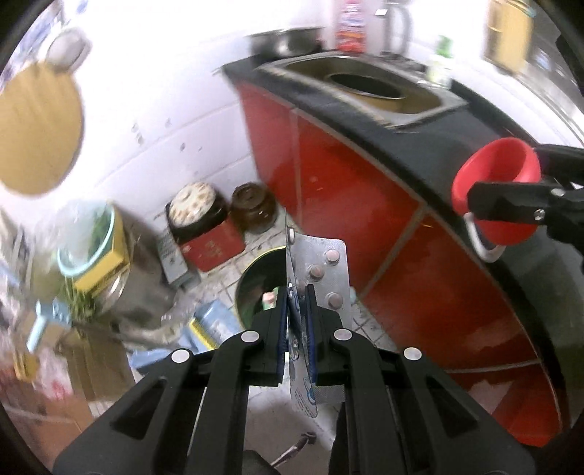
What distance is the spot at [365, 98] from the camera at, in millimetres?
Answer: 443 millimetres
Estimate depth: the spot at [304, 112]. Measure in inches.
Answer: 15.9 inches
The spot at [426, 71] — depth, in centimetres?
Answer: 44.5 centimetres
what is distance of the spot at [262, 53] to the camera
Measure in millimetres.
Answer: 559 millimetres
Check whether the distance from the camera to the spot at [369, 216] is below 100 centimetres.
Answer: Yep
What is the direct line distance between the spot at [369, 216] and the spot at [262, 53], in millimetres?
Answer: 635 millimetres
